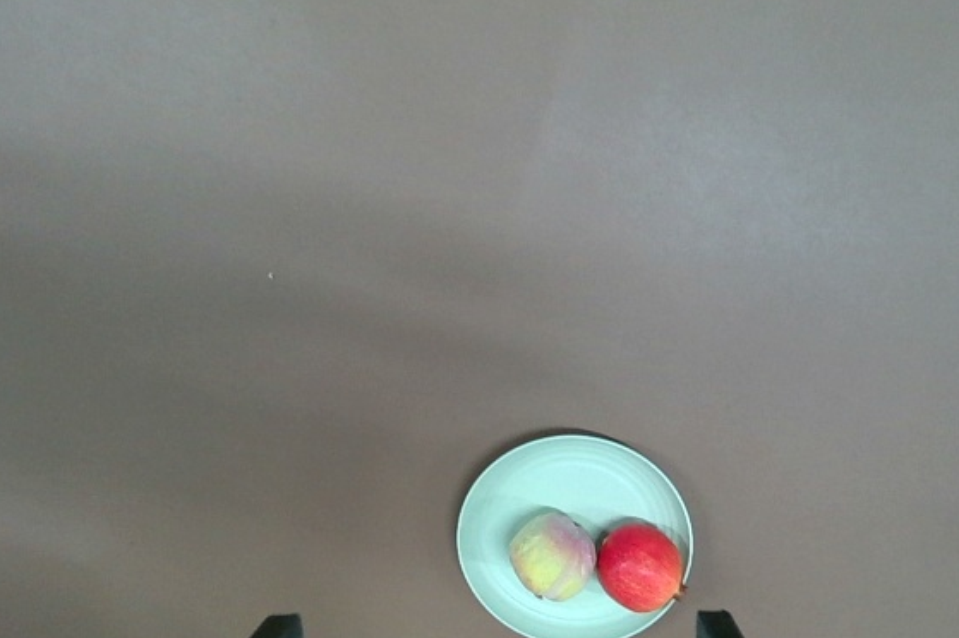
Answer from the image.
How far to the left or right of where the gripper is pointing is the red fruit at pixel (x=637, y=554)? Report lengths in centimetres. Right 9.7 centimetres.
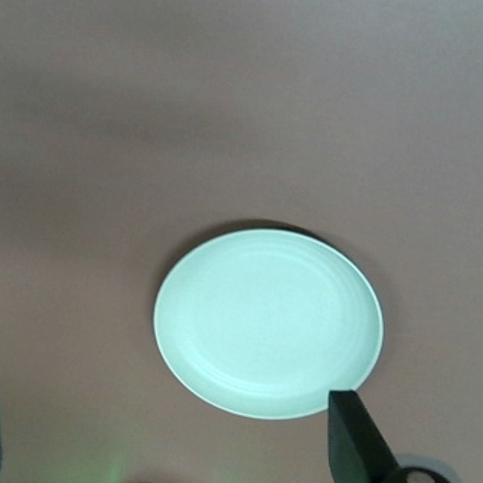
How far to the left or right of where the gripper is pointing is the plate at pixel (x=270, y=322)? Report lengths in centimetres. Right 8.5 centimetres.
